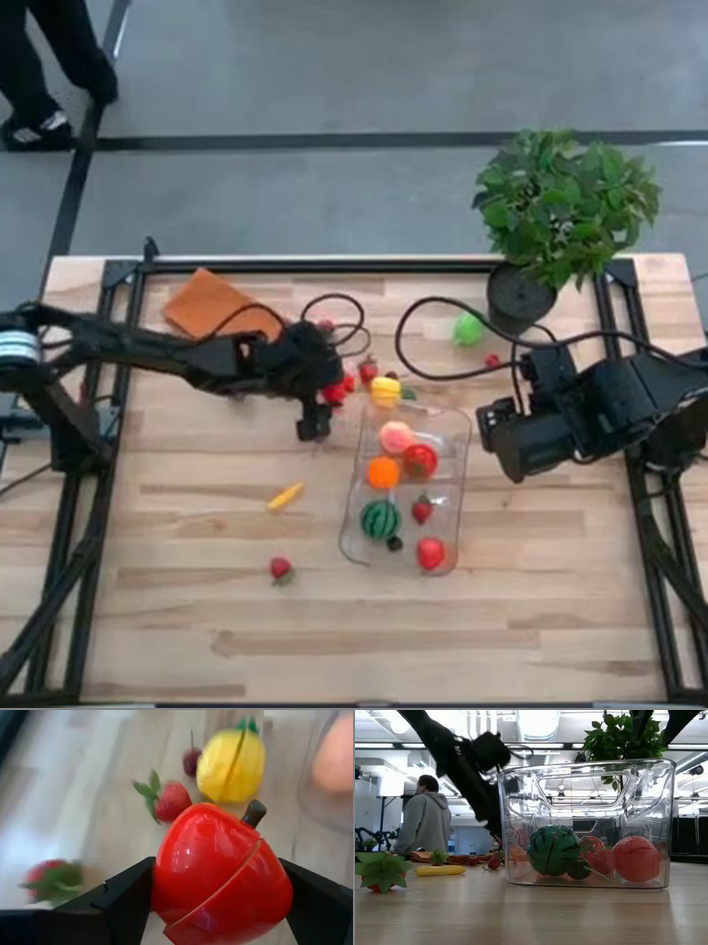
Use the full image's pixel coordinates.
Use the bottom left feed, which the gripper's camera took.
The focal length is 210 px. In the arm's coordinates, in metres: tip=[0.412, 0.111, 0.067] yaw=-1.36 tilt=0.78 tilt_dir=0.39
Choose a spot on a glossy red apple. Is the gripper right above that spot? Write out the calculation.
Glossy red apple: pixel (222, 875)
Going straight down, the gripper lands at: (214, 866)
Gap right in the image ~ 0.006 m
Gap up in the image ~ -0.013 m
Image right, in the arm's axes = (cos(yaw), sin(yaw)) = (cos(-1.36), sin(-1.36)) = (0.209, -0.978)
Image up, in the arm's axes = (-sin(yaw), cos(yaw)) = (0.978, 0.209)
Move = gap right * image right + gap up * image up = 0.006 * (0.209, -0.978) + (-0.013) * (0.978, 0.209) = (-0.011, -0.009) m
Goal = tip + move = (0.412, 0.111) + (-0.011, -0.009) = (0.401, 0.102) m
Length of the move = sqrt((-0.011)**2 + (-0.009)**2) = 0.014 m
Lined up (within 0.02 m)? 0.014 < 0.02, so yes
